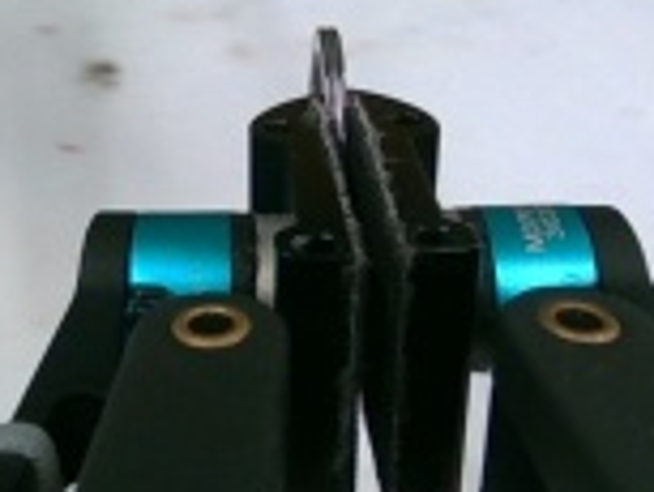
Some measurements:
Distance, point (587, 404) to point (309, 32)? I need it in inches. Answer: 17.7 in
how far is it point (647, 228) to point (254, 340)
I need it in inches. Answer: 14.6 in
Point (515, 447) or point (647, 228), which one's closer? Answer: point (515, 447)
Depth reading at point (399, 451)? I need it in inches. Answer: 3.5 in
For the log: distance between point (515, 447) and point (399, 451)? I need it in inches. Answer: 0.5 in
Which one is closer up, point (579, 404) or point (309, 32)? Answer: point (579, 404)
